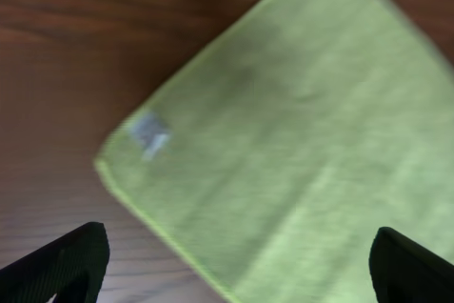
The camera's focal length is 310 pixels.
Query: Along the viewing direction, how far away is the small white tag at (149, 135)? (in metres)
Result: 0.230
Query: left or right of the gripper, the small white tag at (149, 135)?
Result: left
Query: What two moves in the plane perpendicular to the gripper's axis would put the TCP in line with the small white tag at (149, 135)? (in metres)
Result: 0.064 to the left; 0.031 down
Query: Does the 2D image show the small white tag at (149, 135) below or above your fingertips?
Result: above
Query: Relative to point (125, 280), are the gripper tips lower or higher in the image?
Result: higher
